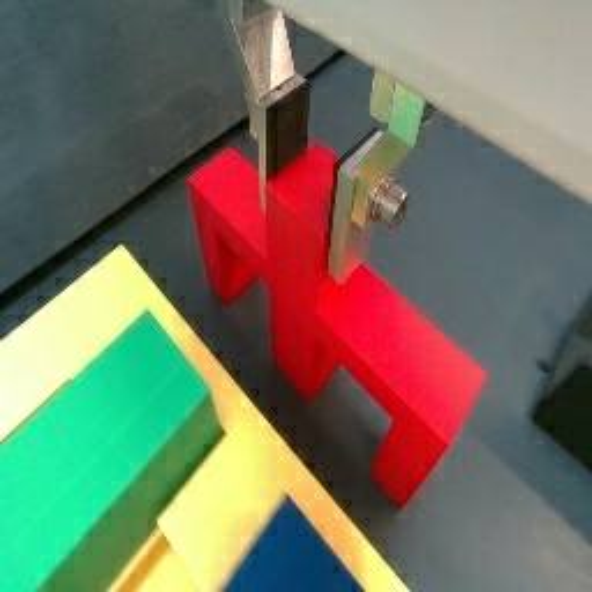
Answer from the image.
Q: Camera-to-spot at [146, 528] range?
1) 267 millimeters
2) 130 millimeters
3) 63 millimeters
A: 2) 130 millimeters
Q: Work out how far the board at pixel [95, 324] is from the camera's viewpoint.
1) 164 millimeters
2) 293 millimeters
3) 522 millimeters
4) 92 millimeters
A: 1) 164 millimeters
Q: Depth reading at the spot at [225, 112]?
1) 313 millimeters
2) 155 millimeters
A: 1) 313 millimeters
Q: Guess how far the spot at [190, 463] is from the lens.
1) 135 millimeters
2) 260 millimeters
3) 70 millimeters
A: 1) 135 millimeters
Q: The spot at [283, 248] vs the spot at [179, 512]: is the first one farther from the camera?
1) No
2) Yes
A: 2) Yes
Q: Camera-to-spot at [200, 523] range?
1) 966 millimeters
2) 126 millimeters
3) 249 millimeters
4) 490 millimeters
A: 2) 126 millimeters
